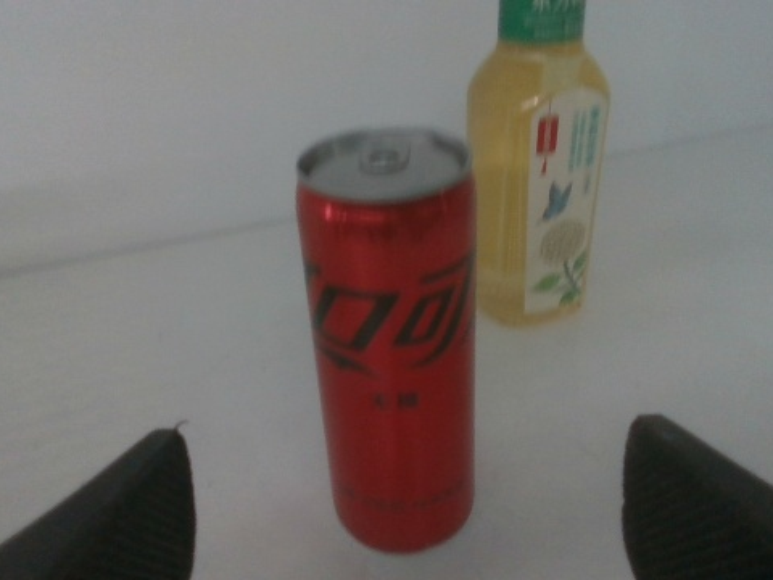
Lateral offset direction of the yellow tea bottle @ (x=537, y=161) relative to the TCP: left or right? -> right
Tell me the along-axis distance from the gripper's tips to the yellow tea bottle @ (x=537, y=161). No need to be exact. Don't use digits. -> twenty-five centimetres
